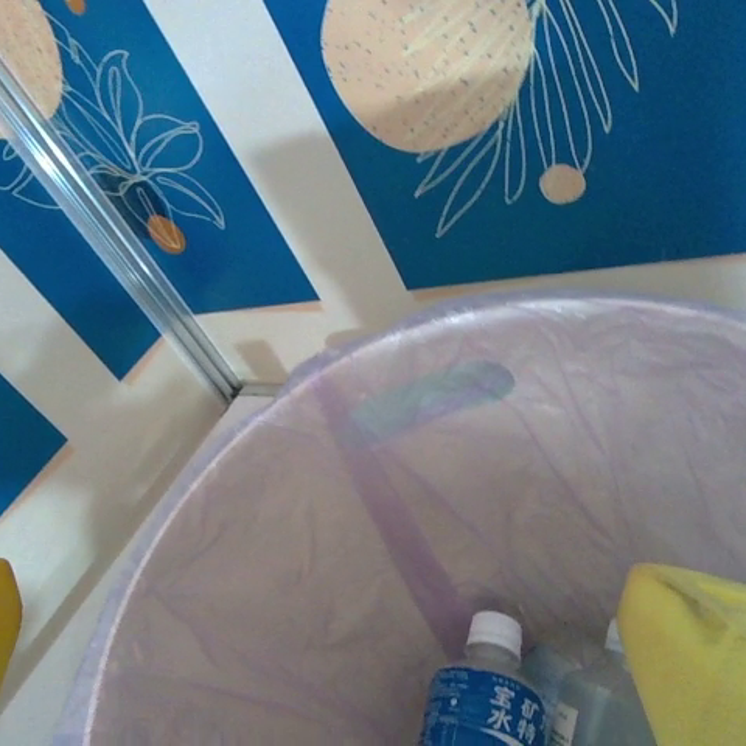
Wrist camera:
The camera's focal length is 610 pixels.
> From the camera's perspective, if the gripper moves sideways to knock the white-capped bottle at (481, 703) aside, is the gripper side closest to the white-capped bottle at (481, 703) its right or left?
right
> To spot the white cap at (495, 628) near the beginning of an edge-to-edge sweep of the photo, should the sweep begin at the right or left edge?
right
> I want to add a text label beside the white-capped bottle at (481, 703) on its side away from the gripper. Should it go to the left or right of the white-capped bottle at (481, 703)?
right
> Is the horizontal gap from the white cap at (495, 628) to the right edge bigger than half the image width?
no
